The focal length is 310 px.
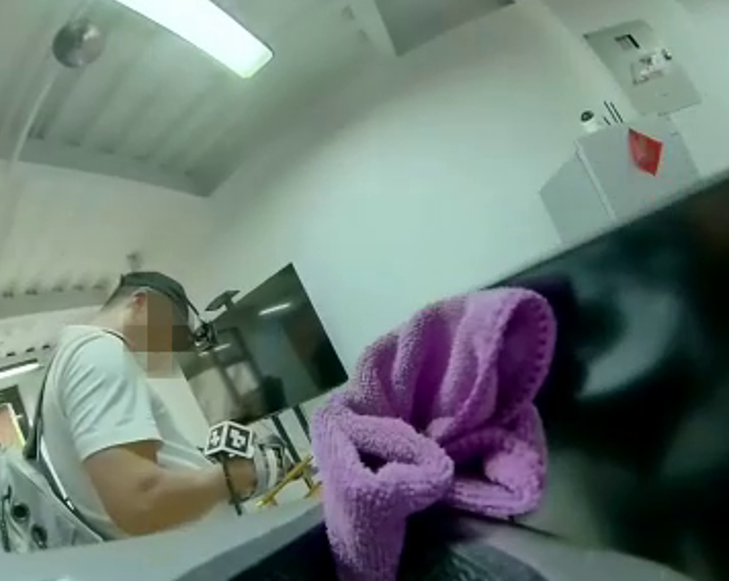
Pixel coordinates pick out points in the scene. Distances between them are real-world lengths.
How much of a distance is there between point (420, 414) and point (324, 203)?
6.271 ft

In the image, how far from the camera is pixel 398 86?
1.75 metres

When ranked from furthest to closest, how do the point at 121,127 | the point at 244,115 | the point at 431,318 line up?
the point at 244,115 > the point at 121,127 > the point at 431,318

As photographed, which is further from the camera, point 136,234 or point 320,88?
point 136,234

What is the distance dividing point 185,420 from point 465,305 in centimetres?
295.1

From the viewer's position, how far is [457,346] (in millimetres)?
98

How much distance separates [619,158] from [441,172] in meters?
0.91

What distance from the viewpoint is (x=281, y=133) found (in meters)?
2.00

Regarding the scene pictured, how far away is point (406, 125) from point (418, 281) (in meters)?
0.91

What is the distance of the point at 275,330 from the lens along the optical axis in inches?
64.57

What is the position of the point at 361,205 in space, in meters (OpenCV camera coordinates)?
(-0.019, -0.499, 1.825)

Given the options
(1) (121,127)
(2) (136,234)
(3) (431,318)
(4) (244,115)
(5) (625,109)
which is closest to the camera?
(3) (431,318)

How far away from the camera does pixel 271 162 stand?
2.03 metres

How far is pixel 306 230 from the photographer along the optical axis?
1946 mm

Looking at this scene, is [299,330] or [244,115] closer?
[299,330]

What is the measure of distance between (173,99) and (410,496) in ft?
6.98

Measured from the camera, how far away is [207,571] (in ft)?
0.18

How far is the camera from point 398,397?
95 mm

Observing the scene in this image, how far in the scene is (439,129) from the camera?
1.68 m

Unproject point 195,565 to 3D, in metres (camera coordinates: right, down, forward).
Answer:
(-0.046, 0.069, 0.055)

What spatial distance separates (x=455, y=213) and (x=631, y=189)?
2.865ft

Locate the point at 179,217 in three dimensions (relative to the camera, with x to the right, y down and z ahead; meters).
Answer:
(-1.482, -0.628, 2.331)
